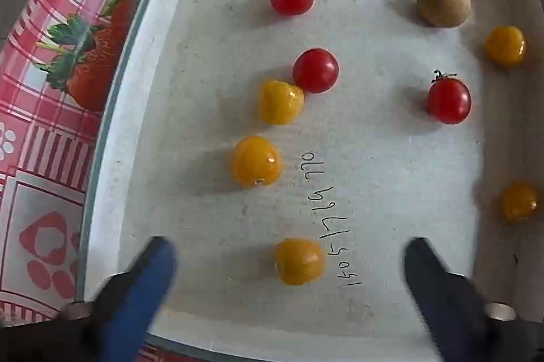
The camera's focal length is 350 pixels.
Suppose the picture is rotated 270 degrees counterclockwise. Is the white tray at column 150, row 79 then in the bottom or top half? Top.
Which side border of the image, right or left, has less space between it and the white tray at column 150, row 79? Left.
